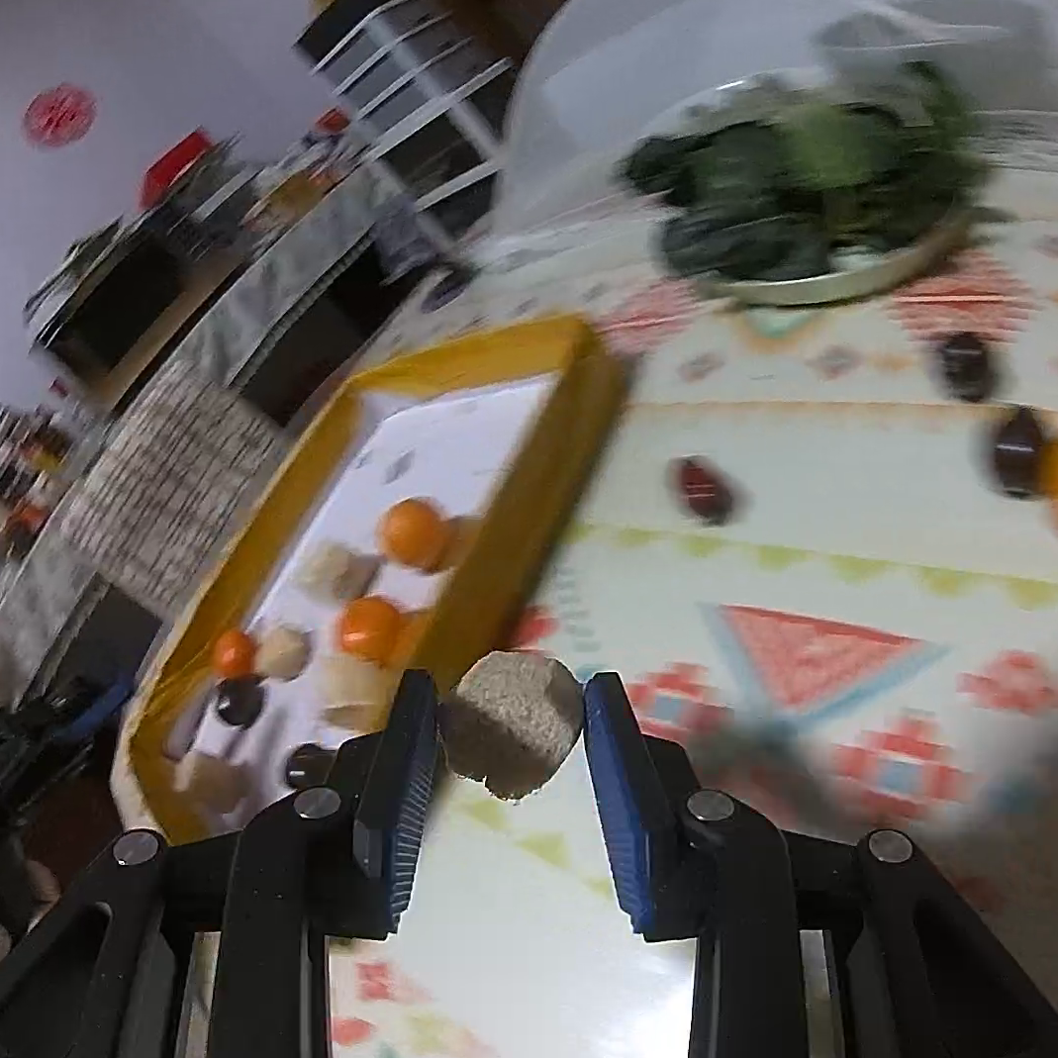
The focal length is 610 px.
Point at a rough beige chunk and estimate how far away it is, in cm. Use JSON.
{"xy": [510, 726], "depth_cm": 10.9}
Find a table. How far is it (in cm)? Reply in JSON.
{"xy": [859, 640], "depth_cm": 15.7}
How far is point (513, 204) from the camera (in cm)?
49.4
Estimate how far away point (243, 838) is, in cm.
6.7
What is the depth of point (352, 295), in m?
1.92
